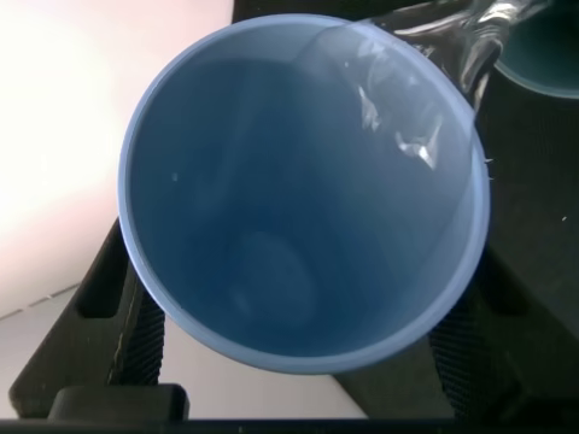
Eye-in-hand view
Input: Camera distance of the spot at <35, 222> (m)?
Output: 0.403 metres from the camera.
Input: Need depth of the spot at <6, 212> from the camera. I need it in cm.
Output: I'd estimate 38.0 centimetres.
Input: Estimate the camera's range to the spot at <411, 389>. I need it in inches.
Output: Looks like 14.8 inches.
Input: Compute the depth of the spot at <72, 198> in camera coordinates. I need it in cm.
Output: Close to 40.9 centimetres.
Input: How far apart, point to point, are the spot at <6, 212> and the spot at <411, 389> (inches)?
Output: About 17.5 inches.
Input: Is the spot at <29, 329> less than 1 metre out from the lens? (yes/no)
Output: Yes
